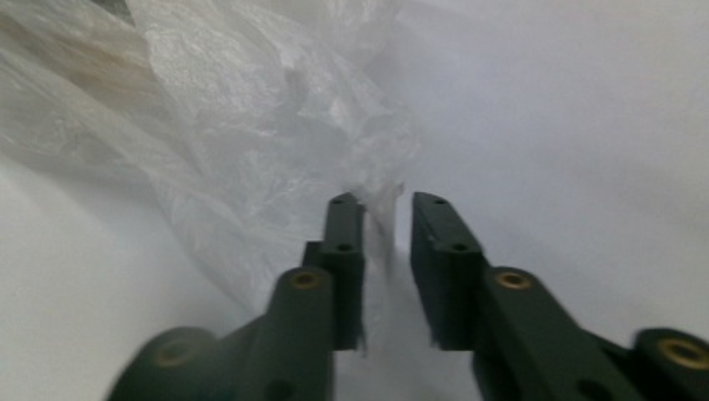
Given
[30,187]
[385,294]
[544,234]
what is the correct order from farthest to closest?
[30,187] > [544,234] > [385,294]

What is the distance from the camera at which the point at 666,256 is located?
124mm

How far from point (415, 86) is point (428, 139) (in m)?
0.034

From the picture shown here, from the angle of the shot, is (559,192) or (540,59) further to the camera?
(540,59)

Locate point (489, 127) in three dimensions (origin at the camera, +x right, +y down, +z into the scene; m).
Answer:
(0.059, -0.032, 0.158)

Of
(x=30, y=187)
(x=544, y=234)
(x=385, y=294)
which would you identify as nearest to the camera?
(x=385, y=294)

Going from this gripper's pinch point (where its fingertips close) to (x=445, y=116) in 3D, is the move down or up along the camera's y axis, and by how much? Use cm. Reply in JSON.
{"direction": "up", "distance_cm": 4.4}

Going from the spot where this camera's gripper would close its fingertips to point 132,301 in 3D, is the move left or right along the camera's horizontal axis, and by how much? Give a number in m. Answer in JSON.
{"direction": "left", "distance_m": 0.087}

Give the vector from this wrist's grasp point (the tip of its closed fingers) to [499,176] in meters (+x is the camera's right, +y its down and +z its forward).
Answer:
(0.049, -0.016, 0.033)

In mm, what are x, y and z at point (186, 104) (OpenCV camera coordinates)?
(-73, -42, 159)

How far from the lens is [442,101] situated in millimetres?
169

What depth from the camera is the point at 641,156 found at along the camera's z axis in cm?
14.5

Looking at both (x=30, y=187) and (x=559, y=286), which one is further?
(x=30, y=187)

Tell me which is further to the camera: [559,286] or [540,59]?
[540,59]

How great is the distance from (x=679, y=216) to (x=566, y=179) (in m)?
0.039

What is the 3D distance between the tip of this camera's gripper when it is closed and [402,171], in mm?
36

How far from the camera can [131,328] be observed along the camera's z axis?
12.3 centimetres

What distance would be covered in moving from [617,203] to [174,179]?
174 millimetres

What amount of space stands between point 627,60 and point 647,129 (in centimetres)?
4.4

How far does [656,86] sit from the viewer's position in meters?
0.164

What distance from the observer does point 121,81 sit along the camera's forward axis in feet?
0.562

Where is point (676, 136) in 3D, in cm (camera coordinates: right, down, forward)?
(13.3, -2.6, 14.9)

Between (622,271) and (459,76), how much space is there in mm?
109

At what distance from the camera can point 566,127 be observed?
0.156 m

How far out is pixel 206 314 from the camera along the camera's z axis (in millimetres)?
119

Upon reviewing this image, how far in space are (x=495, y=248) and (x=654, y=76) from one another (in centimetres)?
12.2

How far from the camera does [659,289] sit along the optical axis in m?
0.118
